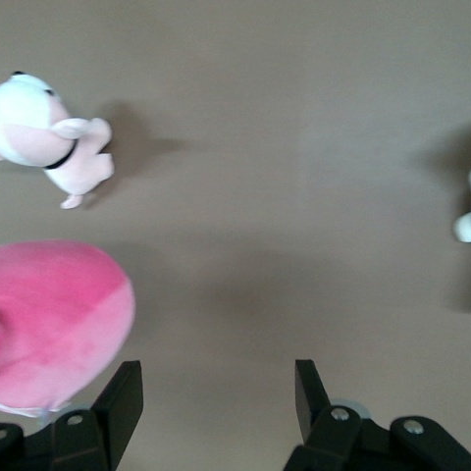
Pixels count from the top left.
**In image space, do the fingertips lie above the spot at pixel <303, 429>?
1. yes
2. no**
1.

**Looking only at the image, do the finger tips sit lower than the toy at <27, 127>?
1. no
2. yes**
2.

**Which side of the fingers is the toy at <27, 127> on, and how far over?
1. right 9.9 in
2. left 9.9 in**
2.

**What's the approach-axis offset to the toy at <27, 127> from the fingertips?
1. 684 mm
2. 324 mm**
2.

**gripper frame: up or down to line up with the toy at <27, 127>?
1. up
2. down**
1.

